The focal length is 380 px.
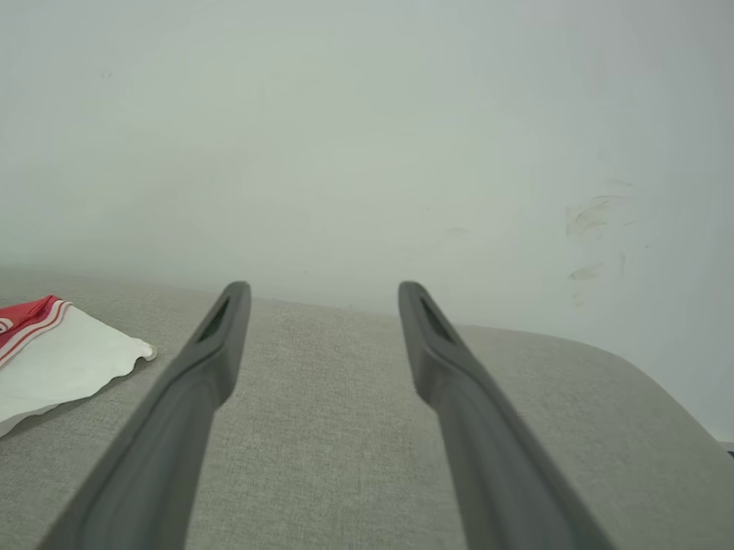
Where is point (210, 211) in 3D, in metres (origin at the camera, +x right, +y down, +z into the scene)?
(-0.253, -0.103, 0.575)

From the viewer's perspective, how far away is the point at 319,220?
584 mm

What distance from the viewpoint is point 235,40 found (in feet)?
1.581

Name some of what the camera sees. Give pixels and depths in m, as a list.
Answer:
- pale wall (322,115): 0.523 m

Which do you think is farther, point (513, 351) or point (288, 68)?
point (288, 68)

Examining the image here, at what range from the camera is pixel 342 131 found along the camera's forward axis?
1.745 feet

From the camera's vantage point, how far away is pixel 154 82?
49.9 centimetres

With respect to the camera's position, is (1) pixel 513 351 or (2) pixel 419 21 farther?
(2) pixel 419 21

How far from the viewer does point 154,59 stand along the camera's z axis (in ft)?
1.600

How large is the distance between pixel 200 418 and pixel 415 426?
24.3 centimetres

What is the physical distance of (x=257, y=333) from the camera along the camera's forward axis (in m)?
0.367

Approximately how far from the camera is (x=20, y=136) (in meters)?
0.523

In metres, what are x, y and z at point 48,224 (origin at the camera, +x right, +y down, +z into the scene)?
(-0.562, -0.089, 0.583)

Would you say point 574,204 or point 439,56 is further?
point 574,204

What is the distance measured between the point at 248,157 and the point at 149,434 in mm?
543

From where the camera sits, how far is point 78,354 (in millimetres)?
290

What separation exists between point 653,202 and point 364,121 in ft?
1.442

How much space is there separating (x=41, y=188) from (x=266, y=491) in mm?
660
